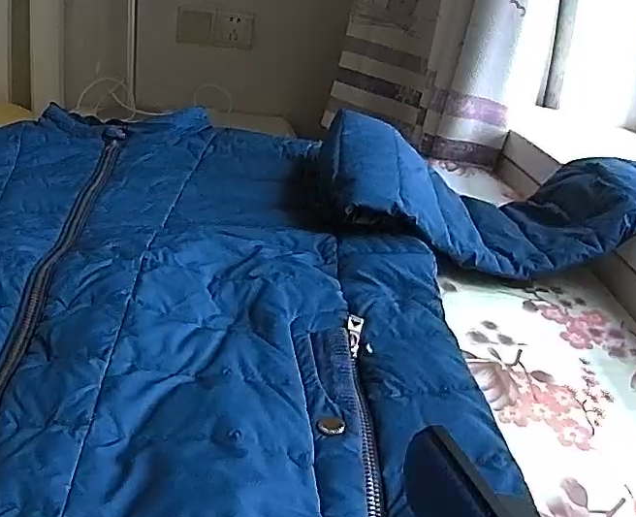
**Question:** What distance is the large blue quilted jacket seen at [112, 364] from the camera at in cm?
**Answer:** 24.4

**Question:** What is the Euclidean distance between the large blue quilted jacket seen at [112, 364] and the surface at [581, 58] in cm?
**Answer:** 91.2

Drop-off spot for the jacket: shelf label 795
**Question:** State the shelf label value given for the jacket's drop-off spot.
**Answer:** 795

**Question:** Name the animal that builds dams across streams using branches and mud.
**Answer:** The beaver builds dams across streams using branches and mud.

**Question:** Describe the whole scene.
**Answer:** A blue quilted jacket with zippers is spread out on a surface with a white and pink floral cover. One sleeve is bent out to the right, toward a bright window with a striped curtain. Behind it are a wall with an electrical outlet and some white cables.

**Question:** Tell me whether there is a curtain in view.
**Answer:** Yes, a curtain hangs near the window.

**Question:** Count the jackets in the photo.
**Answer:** One jacket

